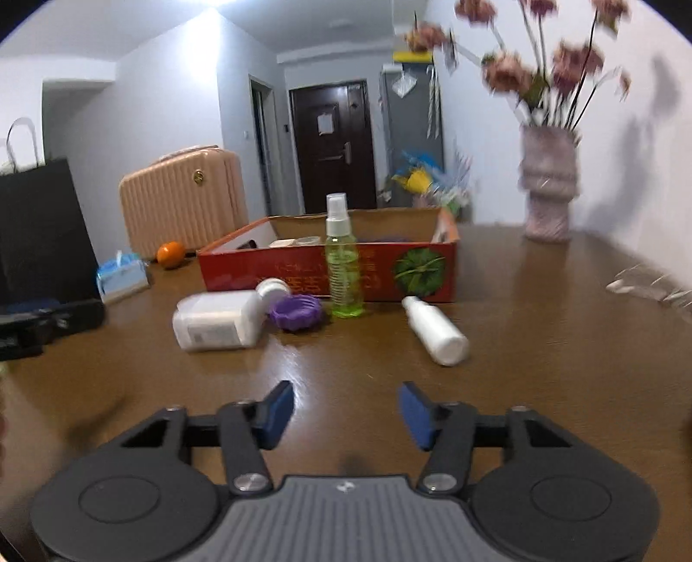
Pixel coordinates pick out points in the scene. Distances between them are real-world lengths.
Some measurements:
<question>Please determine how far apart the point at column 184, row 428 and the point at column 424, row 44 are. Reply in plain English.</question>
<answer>Approximately 0.584 m.</answer>
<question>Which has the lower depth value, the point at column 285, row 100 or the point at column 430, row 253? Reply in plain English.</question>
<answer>The point at column 430, row 253, by the look of it.</answer>
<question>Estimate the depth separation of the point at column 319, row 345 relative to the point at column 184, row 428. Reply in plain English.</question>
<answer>The point at column 319, row 345 sits 0.224 m further back.</answer>
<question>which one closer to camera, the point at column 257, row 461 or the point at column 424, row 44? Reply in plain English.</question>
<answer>Closer: the point at column 257, row 461</answer>
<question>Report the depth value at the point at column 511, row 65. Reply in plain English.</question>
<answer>Estimated at 0.330 m.</answer>
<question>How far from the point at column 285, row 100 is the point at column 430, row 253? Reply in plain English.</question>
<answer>The distance is about 4.984 m.</answer>
